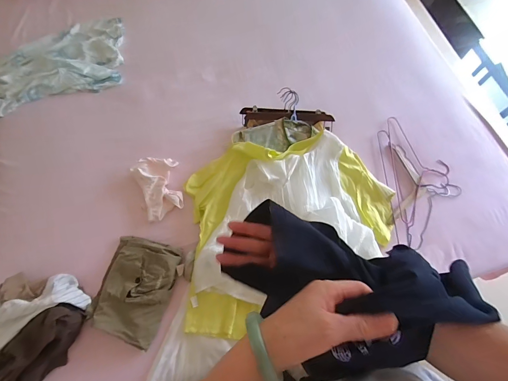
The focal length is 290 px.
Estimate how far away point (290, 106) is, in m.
0.985
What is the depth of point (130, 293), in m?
0.806
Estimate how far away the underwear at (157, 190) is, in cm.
94.3
